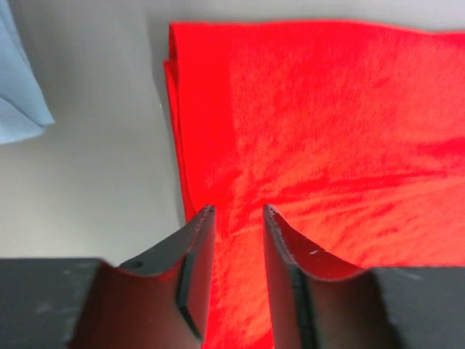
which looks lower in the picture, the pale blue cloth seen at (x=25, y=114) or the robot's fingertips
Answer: the robot's fingertips
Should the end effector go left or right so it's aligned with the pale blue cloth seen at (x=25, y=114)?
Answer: left
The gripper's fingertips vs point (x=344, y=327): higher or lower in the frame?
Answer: higher
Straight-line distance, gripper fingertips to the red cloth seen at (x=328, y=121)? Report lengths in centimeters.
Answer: 10.9 cm
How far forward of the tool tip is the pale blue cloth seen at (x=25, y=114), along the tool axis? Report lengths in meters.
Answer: 0.034 m
